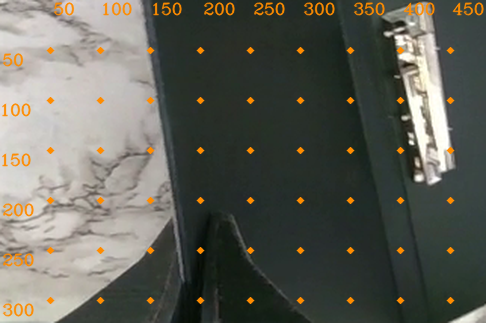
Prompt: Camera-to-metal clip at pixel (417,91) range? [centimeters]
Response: That's 32.7 centimeters.

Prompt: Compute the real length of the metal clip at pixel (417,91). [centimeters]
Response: Roughly 10.1 centimeters at its longest.

